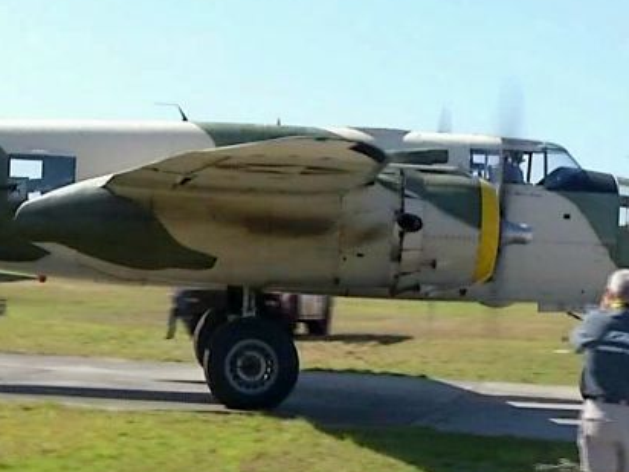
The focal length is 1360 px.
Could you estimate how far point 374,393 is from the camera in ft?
59.1

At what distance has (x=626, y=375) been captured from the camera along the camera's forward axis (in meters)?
8.62

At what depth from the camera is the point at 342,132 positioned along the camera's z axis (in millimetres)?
16961

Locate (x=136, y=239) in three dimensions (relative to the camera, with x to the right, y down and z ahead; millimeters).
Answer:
(-2040, 33, 15549)

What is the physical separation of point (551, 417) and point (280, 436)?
4696mm

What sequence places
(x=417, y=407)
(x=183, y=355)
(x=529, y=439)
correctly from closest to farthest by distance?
(x=529, y=439) < (x=417, y=407) < (x=183, y=355)

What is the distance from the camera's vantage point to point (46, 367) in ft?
63.5

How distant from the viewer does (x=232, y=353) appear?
50.8ft

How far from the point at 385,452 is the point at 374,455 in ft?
0.88

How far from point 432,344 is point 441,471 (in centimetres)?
1755

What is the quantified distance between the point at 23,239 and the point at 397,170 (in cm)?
445

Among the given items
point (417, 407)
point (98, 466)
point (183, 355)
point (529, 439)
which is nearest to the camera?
point (98, 466)

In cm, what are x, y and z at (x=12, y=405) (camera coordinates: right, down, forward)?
(-318, 179, 1415)

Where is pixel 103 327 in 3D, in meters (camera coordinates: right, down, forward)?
(-4.74, 2.06, 30.29)

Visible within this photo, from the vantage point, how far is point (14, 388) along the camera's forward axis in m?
16.3

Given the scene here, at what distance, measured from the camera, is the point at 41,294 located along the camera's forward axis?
49720mm

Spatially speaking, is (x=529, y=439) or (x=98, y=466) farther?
(x=529, y=439)

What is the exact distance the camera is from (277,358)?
51.0 feet

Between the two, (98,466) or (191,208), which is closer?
(98,466)

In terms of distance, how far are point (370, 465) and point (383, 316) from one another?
3047cm

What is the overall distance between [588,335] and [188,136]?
28.5ft

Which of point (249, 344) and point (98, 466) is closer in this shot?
point (98, 466)

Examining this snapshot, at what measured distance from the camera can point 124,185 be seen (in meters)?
15.2
